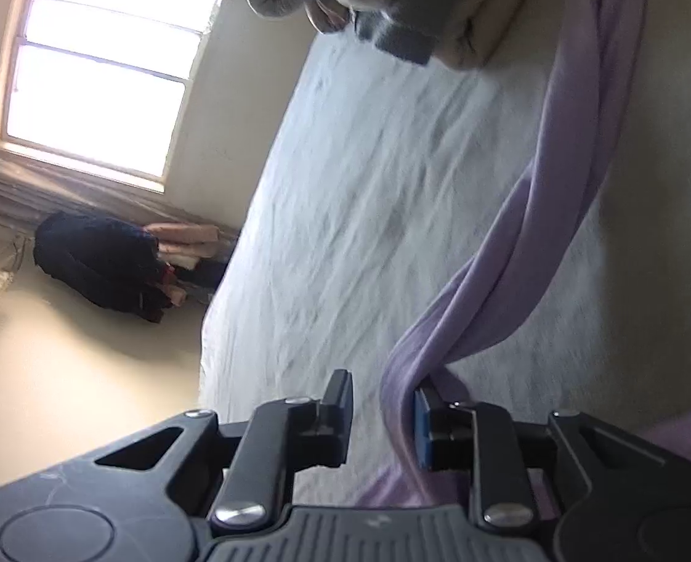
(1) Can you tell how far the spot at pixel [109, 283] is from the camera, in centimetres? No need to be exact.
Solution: That's 247 cm.
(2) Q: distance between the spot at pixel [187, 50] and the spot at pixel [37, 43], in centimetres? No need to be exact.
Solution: ~104 cm
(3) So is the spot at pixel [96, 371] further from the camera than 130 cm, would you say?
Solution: Yes
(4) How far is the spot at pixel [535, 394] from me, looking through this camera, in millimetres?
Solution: About 174 mm from the camera.
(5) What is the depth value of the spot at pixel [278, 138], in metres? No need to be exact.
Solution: Estimated at 1.45 m.
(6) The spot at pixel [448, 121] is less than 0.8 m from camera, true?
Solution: Yes
